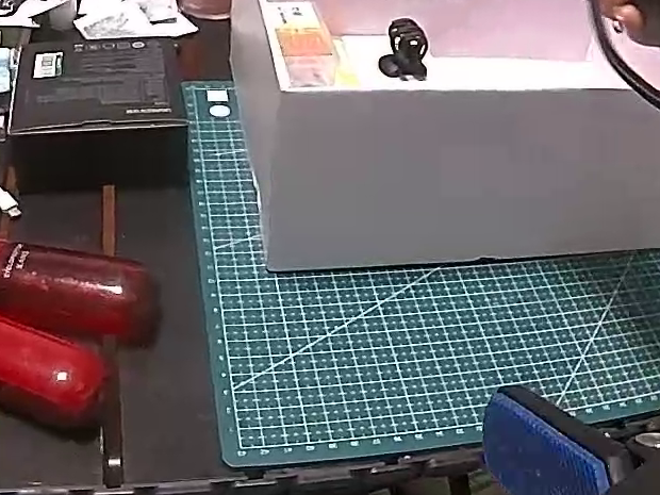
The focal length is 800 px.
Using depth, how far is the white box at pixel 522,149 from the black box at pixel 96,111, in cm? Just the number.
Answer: 23.3
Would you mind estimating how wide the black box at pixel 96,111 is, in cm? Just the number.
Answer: 10.1
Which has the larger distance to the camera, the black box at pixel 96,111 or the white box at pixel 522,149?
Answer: black box
